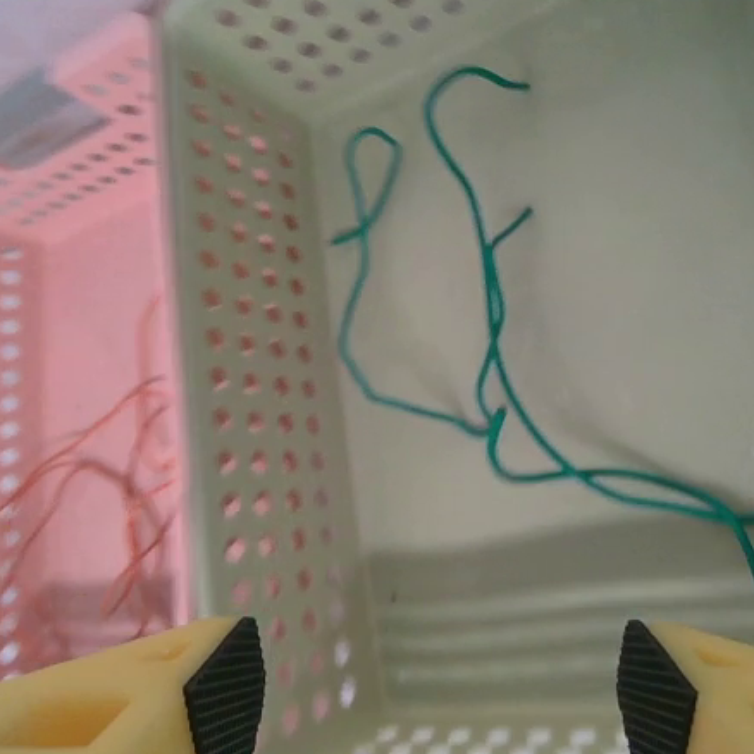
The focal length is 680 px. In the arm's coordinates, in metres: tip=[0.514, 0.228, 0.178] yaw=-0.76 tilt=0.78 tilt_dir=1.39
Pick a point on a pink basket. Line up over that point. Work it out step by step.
Pink basket: at (30, 274)
Spot straight below the gripper: (661, 569)
Offset right in the picture ≈ -0.346 m
Offset up in the picture ≈ 0.158 m
Picture right, in the arm's axes = (cos(yaw), sin(yaw)) = (cos(-0.76), sin(-0.76)) = (0.725, -0.689)
Picture up, in the arm's axes = (-sin(yaw), cos(yaw)) = (0.689, 0.725)
Move = offset right · picture right + offset up · picture up = -0.346 · (0.725, -0.689) + 0.158 · (0.689, 0.725) = (-0.142, 0.353) m
Target = tip + move = (0.514, 0.228) + (-0.142, 0.353) = (0.372, 0.581) m
Length of the move = √((-0.142)² + 0.353²) = 0.380 m
Already lined up (within 0.02 m)? 0.380 ≥ 0.02, so no
